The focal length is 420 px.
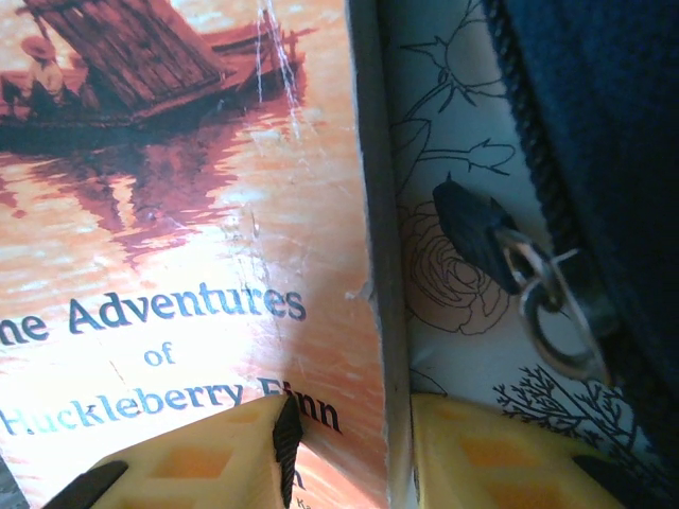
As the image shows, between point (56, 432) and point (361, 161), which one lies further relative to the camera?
point (56, 432)

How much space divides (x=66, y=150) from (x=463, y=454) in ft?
0.315

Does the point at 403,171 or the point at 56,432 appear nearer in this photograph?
the point at 403,171

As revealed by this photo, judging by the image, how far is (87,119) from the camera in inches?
3.27

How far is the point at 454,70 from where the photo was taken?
0.068m

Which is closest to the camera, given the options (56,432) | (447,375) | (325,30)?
(325,30)

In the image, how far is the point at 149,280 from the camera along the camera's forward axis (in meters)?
0.093

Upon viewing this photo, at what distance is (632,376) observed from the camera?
0.198 feet

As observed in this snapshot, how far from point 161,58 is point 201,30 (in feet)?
0.034

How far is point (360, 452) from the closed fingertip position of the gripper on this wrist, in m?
0.009

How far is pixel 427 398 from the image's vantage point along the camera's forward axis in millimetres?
85

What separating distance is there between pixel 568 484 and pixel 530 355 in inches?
0.86

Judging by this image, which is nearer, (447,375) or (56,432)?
(447,375)

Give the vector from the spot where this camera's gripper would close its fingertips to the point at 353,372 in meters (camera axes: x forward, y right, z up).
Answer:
(-0.010, 0.001, 0.012)

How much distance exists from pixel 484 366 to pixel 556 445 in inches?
0.71

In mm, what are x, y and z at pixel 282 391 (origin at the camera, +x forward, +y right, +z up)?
(96, -14, -32)

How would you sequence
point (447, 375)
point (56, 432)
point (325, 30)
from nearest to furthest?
point (325, 30), point (447, 375), point (56, 432)

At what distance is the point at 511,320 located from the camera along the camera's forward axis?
0.242ft

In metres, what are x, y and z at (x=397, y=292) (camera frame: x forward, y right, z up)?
(0.084, 0.011, -0.008)

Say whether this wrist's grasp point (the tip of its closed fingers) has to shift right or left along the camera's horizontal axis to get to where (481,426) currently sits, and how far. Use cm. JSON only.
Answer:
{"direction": "right", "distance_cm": 2.4}

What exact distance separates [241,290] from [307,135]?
1.44 inches

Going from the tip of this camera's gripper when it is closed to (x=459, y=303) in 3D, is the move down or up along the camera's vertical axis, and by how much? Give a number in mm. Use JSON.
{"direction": "up", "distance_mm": 26}

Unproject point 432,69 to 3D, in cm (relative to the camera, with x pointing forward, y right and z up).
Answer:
(7.0, 1.5, 3.1)

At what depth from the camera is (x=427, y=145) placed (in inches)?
2.94

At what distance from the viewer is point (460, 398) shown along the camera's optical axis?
0.281ft

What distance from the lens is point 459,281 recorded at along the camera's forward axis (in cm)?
7.8

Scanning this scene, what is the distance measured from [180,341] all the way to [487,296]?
7.0cm
